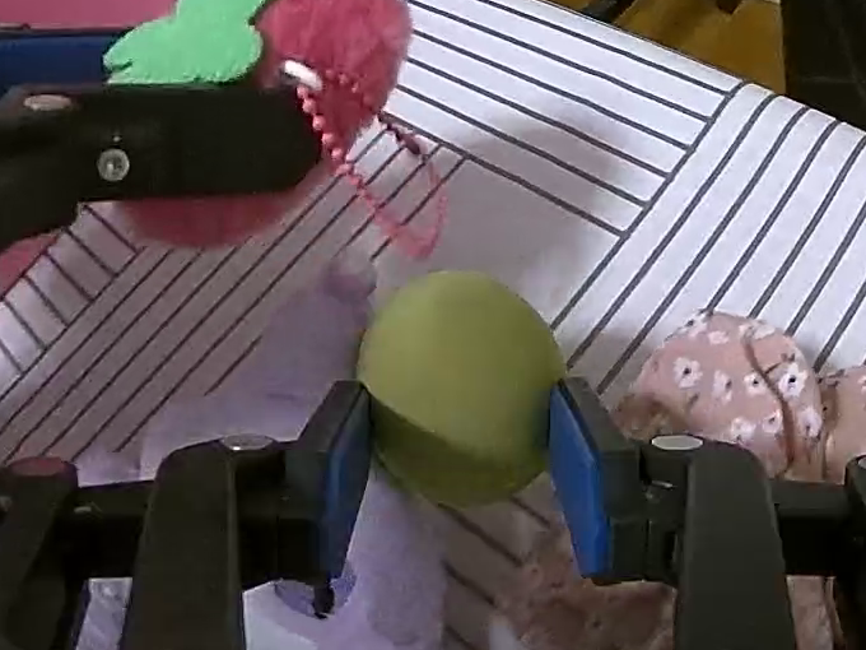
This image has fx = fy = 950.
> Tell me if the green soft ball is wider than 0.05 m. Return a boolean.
false
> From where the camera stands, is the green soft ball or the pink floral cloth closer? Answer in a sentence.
In this photo, of the green soft ball and the pink floral cloth, the one closer to the camera is the green soft ball.
